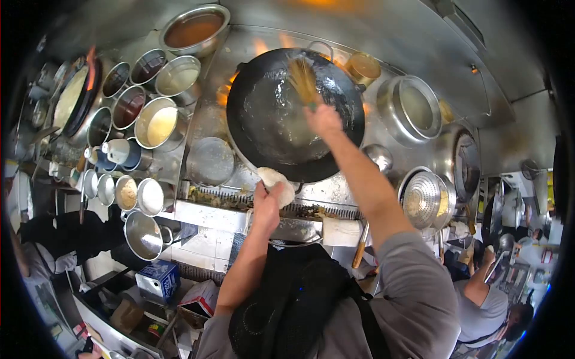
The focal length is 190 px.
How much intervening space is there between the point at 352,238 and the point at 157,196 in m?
0.687

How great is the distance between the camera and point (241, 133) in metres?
0.516

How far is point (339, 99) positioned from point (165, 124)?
0.649 m

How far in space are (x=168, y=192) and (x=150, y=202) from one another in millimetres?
84

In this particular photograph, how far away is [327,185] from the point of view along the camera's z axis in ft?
2.396

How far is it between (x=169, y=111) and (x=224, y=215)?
0.457 metres

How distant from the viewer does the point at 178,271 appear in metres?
1.236

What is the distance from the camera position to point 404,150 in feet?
2.618

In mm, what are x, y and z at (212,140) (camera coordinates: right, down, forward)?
(-281, -141, 649)

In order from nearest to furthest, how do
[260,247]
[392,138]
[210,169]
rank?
[260,247] → [210,169] → [392,138]

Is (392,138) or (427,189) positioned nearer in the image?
(427,189)

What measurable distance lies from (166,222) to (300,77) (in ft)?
3.170

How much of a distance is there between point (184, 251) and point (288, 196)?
126.0 centimetres

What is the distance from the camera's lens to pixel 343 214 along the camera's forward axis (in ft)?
2.373

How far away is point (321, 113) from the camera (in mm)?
465

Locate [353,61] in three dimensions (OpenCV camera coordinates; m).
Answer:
(0.279, -0.495, 0.631)

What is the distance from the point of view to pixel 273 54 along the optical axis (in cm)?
51.4

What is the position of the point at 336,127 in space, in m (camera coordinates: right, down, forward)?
(0.122, -0.125, 0.437)

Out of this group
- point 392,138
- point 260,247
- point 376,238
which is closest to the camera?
point 376,238

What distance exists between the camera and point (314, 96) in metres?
0.526

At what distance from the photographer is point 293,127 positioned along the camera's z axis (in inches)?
24.17

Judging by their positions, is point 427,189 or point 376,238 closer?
point 376,238
